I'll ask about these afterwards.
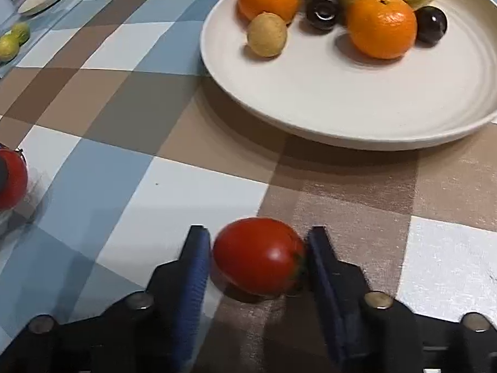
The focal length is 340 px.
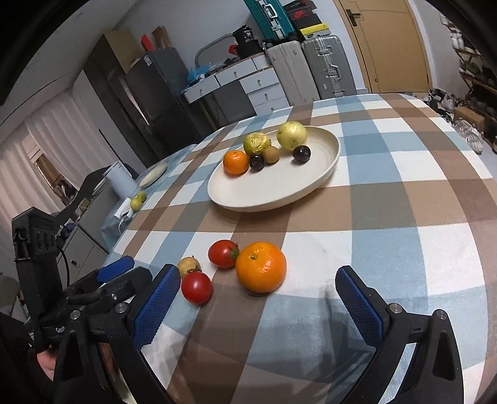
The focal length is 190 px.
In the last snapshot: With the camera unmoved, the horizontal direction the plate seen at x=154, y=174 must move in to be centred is right.
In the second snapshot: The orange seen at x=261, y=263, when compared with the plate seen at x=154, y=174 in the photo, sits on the right.
